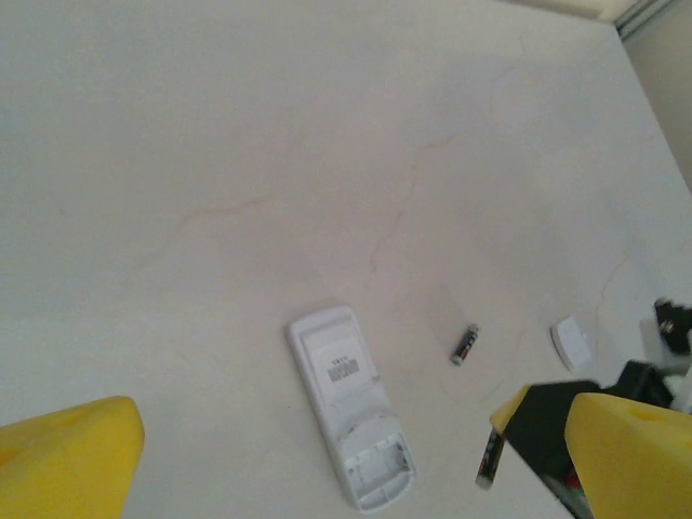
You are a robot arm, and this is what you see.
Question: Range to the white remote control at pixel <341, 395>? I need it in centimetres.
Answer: That's 30.7cm.

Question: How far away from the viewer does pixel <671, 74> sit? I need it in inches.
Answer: Looks like 27.1in.

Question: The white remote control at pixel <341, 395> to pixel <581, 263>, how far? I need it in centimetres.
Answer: The distance is about 33.0cm.

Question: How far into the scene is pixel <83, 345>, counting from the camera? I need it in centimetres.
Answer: Depth: 26.9cm.

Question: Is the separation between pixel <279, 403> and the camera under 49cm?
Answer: Yes.

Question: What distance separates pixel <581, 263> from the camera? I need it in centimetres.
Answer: Somewhere near 47.6cm.

